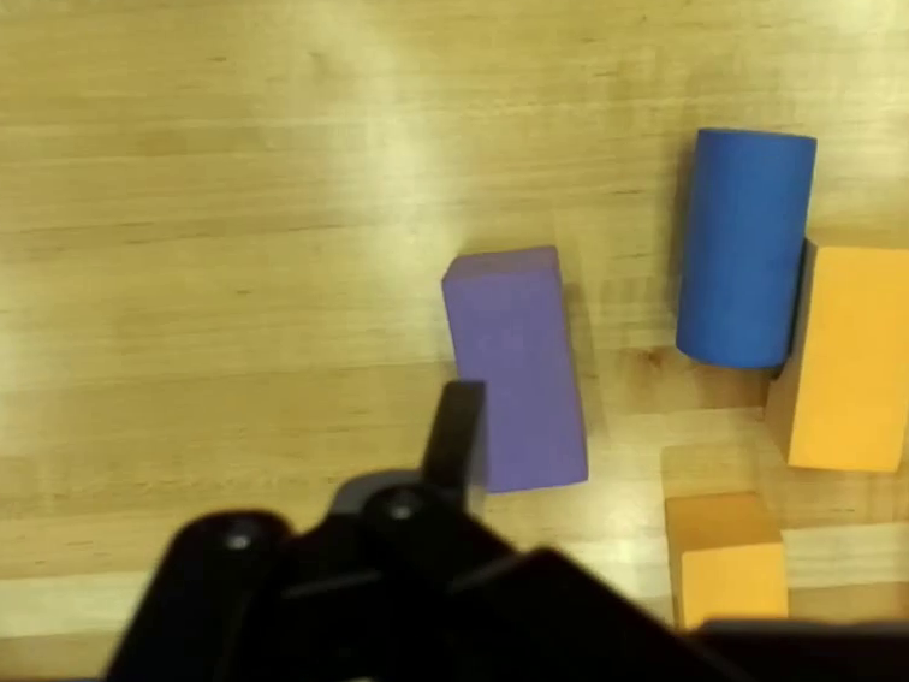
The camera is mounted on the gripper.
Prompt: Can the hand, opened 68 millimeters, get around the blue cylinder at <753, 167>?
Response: yep

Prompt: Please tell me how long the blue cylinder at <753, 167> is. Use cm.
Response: approx. 7.5 centimeters

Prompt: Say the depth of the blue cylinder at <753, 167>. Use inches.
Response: approx. 10.7 inches

